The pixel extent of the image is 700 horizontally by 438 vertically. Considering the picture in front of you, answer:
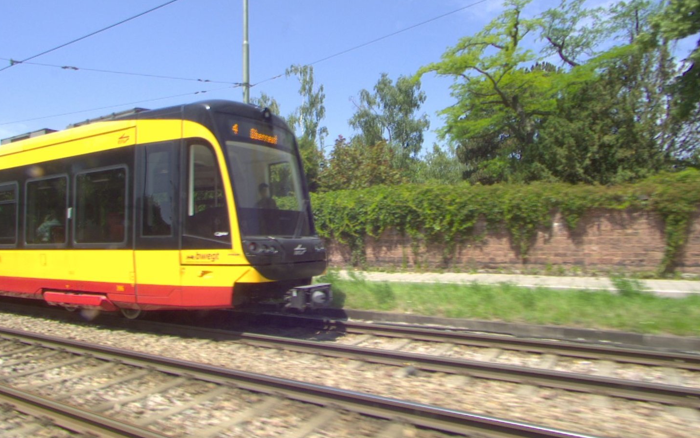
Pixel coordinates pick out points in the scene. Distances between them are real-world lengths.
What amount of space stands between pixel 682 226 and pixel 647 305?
5818 millimetres

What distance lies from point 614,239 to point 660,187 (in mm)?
1629

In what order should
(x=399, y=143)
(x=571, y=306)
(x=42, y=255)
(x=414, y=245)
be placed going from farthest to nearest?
(x=399, y=143)
(x=414, y=245)
(x=42, y=255)
(x=571, y=306)

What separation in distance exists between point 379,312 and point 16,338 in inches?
229

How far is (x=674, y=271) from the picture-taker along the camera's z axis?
40.6 ft

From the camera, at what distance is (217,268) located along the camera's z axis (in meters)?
6.64

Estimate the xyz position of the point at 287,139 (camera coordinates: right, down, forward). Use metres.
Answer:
(-1.03, -1.24, 7.80)

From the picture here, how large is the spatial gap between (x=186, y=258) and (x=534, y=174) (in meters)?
22.5

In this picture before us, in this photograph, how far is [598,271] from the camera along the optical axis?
13104 millimetres

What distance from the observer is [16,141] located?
1024 cm

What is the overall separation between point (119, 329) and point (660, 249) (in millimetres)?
12814

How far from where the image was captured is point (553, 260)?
44.7 feet

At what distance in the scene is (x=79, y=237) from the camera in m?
8.04

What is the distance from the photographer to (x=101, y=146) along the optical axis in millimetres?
7841

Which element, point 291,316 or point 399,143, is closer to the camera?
point 291,316

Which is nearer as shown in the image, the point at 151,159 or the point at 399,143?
the point at 151,159

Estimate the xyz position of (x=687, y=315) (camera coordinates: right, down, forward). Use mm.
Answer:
(4907, 1363, 7118)

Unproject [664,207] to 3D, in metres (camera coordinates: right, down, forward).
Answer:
(7.86, -0.25, 12.34)

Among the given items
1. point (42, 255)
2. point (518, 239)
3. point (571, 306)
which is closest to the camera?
point (571, 306)

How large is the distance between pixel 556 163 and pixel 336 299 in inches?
841

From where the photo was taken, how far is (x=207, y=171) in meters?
6.83

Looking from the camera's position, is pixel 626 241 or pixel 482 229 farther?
pixel 482 229

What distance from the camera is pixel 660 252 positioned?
12.5 meters
